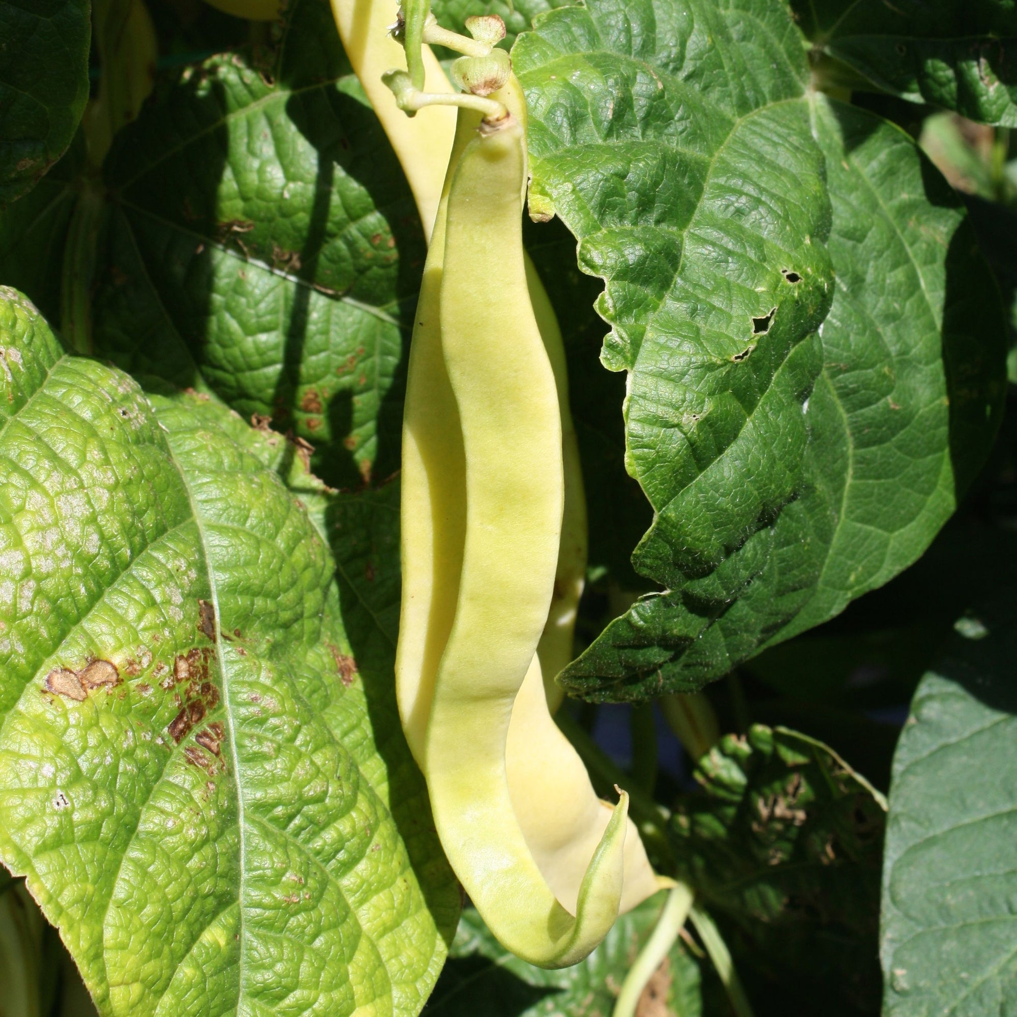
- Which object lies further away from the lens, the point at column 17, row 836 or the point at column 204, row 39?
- the point at column 204, row 39
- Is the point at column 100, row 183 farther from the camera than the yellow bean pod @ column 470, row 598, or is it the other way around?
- the point at column 100, row 183
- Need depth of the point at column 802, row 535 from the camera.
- 0.259 m
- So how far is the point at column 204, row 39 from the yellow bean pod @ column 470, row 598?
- 0.175 m
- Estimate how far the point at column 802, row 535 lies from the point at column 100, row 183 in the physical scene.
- 0.140 m
